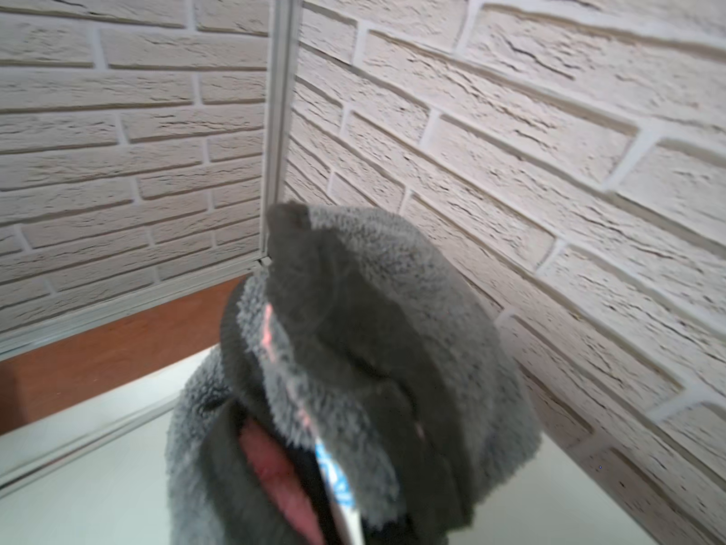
Depth-wise, which is further back, the point at x=420, y=138 or the point at x=262, y=62?
point at x=262, y=62
Depth-wise, which is further back, the point at x=663, y=150 or the point at x=389, y=58?
point at x=389, y=58
Depth-wise, which is further back, the point at x=150, y=160 or the point at x=689, y=397?
point at x=150, y=160
I need to know if the point at x=326, y=82 is closer than 34 centimeters to the camera.
no
